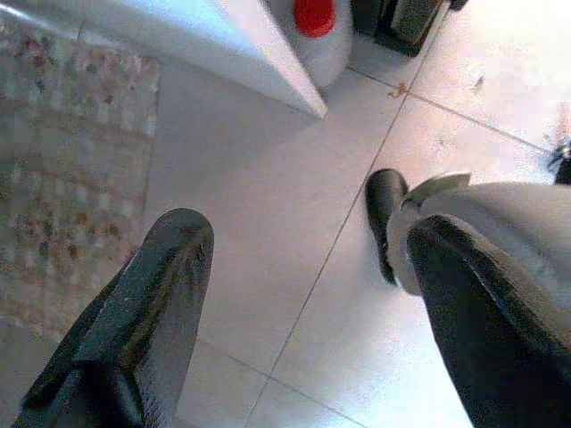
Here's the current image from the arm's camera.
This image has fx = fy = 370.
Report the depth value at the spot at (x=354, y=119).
59.2 cm

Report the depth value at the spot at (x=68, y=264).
73.5 cm

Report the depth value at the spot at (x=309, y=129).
60.6 cm

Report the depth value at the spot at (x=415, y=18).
49.1 cm

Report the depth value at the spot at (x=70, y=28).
65.6 cm

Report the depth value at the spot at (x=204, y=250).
9.2 cm

